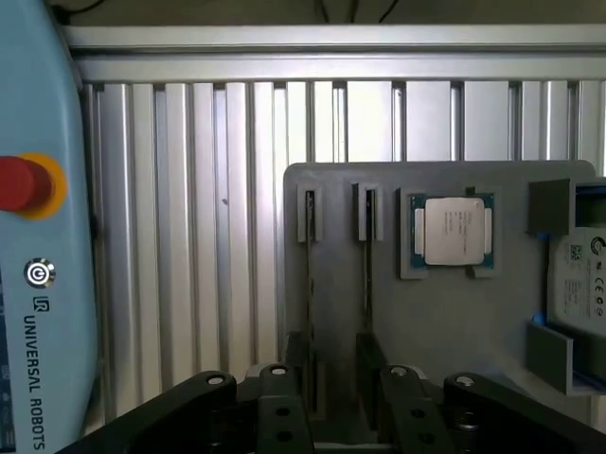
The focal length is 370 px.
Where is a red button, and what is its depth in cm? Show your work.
Pixel: (26, 184)
Edge pixels: (26, 160), (26, 210)
Span in the image = 210 - 160 = 50 px
Physical span ≈ 2.6 cm
Distance from the camera = focal length * physical span / span in the image = 370 * 2.6 / 50 = 19.2 cm
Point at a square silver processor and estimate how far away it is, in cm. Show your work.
Pixel: (453, 227)
Edge pixels: (415, 231), (490, 231)
Span in the image = 490 - 415 = 75 px
Physical span ≈ 4.8 cm
Distance from the camera = focal length * physical span / span in the image = 370 * 4.8 / 75 = 23.7 cm
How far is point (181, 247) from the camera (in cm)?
25.3
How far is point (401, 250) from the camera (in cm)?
23.6
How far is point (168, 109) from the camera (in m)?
0.248
